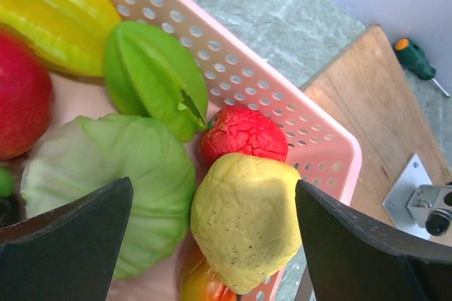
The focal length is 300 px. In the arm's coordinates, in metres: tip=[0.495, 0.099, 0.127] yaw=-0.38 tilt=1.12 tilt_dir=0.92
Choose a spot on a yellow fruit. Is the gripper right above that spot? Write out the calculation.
Yellow fruit: at (244, 229)
Where the gripper would land: (186, 188)
Error right in the picture ≈ 0.022 m
Error up in the picture ≈ -0.021 m
Picture right, in the arm's axes = (cos(yaw), sin(yaw)) = (cos(-0.38), sin(-0.38)) = (0.929, -0.371)
Picture up, in the arm's axes = (-sin(yaw), cos(yaw)) = (0.371, 0.929)
Move = error right × picture right + error up × picture up = 0.022 × (0.929, -0.371) + (-0.021) × (0.371, 0.929) = (0.013, -0.028) m
Goal = tip + move = (0.495, 0.099) + (0.013, -0.028) = (0.508, 0.071) m
Distance to move = √(0.013² + (-0.028)²) = 0.031 m
Lined up (within 0.02 m)? 0.031 ≥ 0.02, so no
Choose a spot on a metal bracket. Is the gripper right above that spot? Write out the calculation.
Metal bracket: at (414, 177)
Where the gripper would land: (186, 188)
Error right in the picture ≈ 0.342 m
Error up in the picture ≈ 0.027 m
Picture right, in the arm's axes = (cos(yaw), sin(yaw)) = (cos(-0.38), sin(-0.38)) = (0.929, -0.371)
Picture up, in the arm's axes = (-sin(yaw), cos(yaw)) = (0.371, 0.929)
Move = error right × picture right + error up × picture up = 0.342 × (0.929, -0.371) + 0.027 × (0.371, 0.929) = (0.328, -0.102) m
Goal = tip + move = (0.495, 0.099) + (0.328, -0.102) = (0.823, -0.003) m
Distance to move = √(0.328² + (-0.102)²) = 0.343 m
Lined up (within 0.02 m)? 0.343 ≥ 0.02, so no
